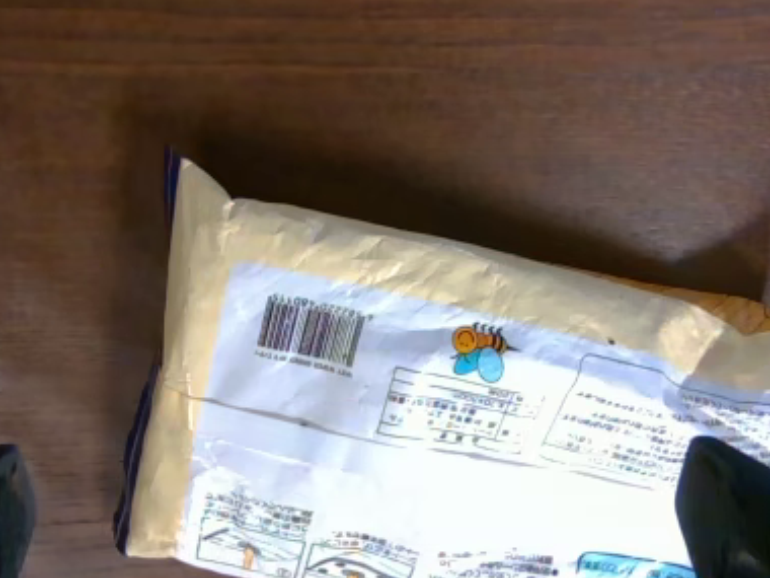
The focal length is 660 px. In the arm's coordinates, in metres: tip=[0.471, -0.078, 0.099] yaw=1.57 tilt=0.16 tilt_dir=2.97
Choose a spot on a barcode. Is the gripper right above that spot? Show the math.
Barcode: pixel (306, 327)
Going straight down, the gripper lands at: (350, 296)
Offset right in the image ≈ -0.011 m
Offset up in the image ≈ -0.008 m
Image right, in the arm's axes = (cos(yaw), sin(yaw)) = (cos(1.57), sin(1.57)) = (0.001, 1.000)
Image up, in the arm's axes = (-sin(yaw), cos(yaw)) = (-1.000, 0.001)
Move = offset right × image right + offset up × image up = -0.011 × (0.001, 1.000) + (-0.008) × (-1.000, 0.001) = (0.008, -0.011) m
New position = tip + move = (0.471, -0.078) + (0.008, -0.011) = (0.479, -0.089) m
Length of the move = √(0.008² + (-0.011)²) = 0.014 m
Lined up (within 0.02 m)? 0.014 < 0.02, so yes
